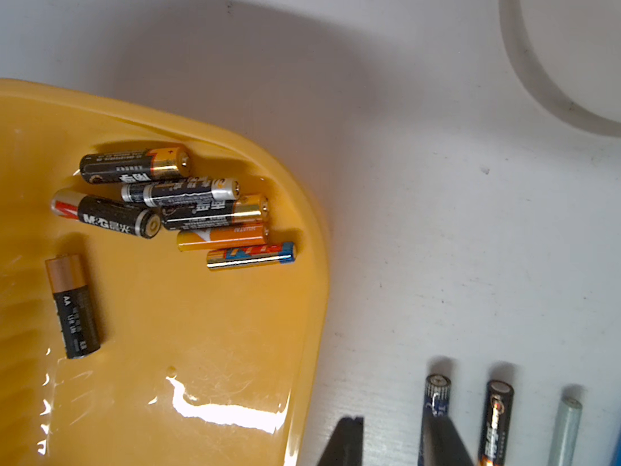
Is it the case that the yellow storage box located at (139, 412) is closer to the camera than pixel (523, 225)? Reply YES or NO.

NO

